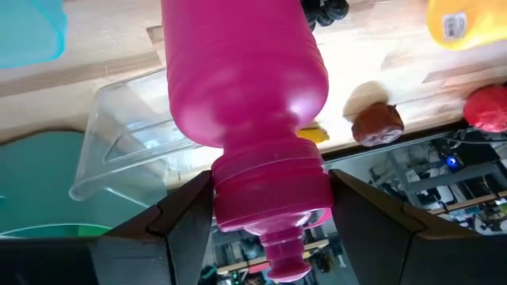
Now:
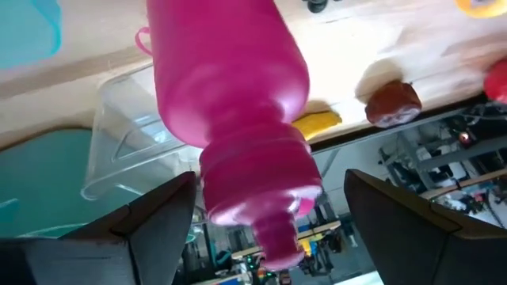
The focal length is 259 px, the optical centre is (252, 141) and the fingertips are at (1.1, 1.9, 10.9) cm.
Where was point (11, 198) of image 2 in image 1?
[0, 195]
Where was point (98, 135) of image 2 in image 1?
[90, 138]
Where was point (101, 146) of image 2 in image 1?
[92, 148]
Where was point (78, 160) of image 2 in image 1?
[68, 161]
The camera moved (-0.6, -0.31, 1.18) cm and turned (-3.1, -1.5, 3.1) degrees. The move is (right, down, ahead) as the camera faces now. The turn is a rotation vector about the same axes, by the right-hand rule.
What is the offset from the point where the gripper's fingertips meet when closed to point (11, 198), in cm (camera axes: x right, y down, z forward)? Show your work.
Same point in image 1: (0, 195)
Lens distortion: small
Corrected for the turn = (0, 195) rotated by (3.1, 1.5, -3.1) degrees = (18, 192)
Shift in x = 18 - 11 = 7 px, too small to triangulate
Estimated depth ≈ 23.6 cm
Right of the camera ≈ -22.2 cm
Down from the camera ≈ 5.3 cm
Offset = (right, down, depth) - fingertips = (-22.2, 5.3, 23.6) - (1.1, 1.9, 10.9) = (-23.3, 3.4, 12.7) cm
Would the fingertips close on that exact spot? no
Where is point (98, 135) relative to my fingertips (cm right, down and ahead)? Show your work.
Same point in image 1: (90, 138)
Lens distortion: small
Corrected for the turn = (90, 138) rotated by (3.1, 1.5, -3.1) degrees = (99, 133)
Shift in y = 133 - 135 = -2 px, too small to triangulate
Estimated depth ≈ 22.7 cm
Right of the camera = (x - centre x) · depth / focal length = (98 - 252) · 22.7 / 259 = -13.5 cm
Down from the camera = (y - centre y) · depth / focal length = (135 - 141) · 22.7 / 259 = -0.5 cm
Offset = (right, down, depth) - fingertips = (-13.5, -0.5, 22.7) - (1.1, 1.9, 10.9) = (-14.6, -2.4, 11.8) cm
Would the fingertips close on that exact spot? no
